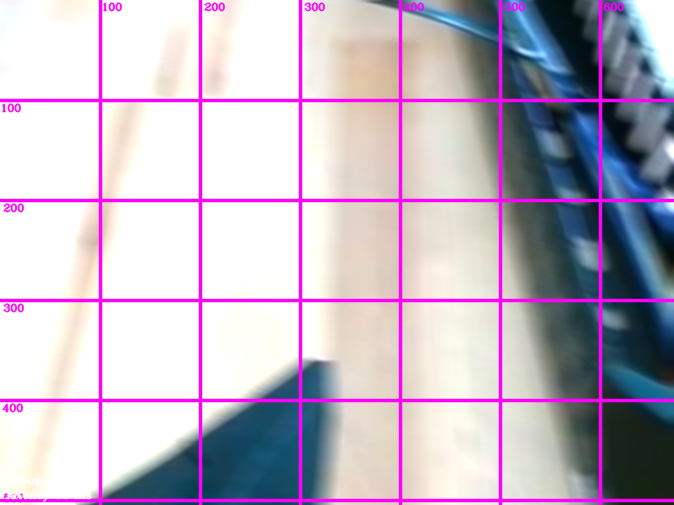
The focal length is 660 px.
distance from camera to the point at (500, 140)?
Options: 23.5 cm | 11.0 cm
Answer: 23.5 cm
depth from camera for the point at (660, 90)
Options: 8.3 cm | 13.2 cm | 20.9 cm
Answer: 20.9 cm
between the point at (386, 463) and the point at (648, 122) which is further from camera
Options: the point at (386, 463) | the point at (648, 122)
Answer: the point at (648, 122)
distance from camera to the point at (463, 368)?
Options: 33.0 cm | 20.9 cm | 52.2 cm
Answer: 20.9 cm
